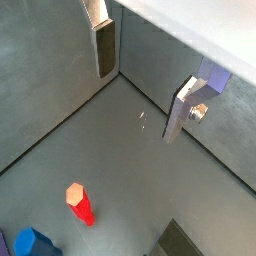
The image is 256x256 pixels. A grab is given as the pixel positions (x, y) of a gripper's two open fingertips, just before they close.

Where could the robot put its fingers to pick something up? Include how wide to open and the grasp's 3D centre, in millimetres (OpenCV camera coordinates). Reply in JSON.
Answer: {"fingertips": [[66, 220], [94, 190]], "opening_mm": 45, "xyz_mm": [-60, 78, 213]}

